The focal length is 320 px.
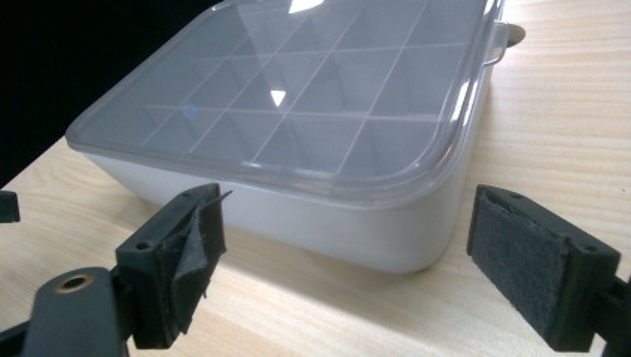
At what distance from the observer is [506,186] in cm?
20.9

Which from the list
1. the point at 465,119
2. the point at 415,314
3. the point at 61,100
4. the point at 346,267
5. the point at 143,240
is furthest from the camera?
the point at 61,100

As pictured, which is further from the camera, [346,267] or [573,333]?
[346,267]

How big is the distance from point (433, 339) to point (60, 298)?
0.167 m

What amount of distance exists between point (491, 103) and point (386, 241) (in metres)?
0.168

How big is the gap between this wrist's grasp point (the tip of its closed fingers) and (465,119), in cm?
7.9

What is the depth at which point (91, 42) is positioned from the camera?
0.861m

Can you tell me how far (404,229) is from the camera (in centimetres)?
15.4

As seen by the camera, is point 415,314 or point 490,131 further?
point 490,131

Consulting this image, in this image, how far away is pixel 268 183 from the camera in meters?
0.162

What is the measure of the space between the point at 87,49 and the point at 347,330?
1.005 meters

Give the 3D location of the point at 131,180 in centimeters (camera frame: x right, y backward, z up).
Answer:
(-15.4, -27.1, -0.2)

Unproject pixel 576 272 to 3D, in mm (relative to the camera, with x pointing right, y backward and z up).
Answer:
(52, -63, -19)

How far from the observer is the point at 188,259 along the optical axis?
0.237 ft

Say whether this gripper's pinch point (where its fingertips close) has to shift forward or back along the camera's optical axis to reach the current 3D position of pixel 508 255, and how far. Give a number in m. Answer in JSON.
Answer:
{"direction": "back", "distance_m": 0.032}

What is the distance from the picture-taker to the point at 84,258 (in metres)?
0.295

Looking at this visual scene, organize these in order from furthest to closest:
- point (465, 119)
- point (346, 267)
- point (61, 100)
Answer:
point (61, 100)
point (346, 267)
point (465, 119)

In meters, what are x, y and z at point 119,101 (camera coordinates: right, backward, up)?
(-0.179, -0.294, 0.070)

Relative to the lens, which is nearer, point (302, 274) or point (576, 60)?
point (302, 274)

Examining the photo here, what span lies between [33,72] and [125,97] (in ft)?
2.158

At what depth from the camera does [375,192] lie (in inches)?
5.41

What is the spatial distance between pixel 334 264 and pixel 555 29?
0.956ft

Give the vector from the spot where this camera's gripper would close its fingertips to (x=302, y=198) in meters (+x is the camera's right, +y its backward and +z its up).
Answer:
(-0.015, -0.041, -0.003)

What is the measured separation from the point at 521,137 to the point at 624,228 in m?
0.082

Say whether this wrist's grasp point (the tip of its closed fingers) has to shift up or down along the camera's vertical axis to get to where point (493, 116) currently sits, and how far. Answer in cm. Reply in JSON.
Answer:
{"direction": "up", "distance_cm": 5.4}

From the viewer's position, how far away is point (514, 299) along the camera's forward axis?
7.9 cm

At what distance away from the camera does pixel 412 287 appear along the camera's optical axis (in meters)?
0.188
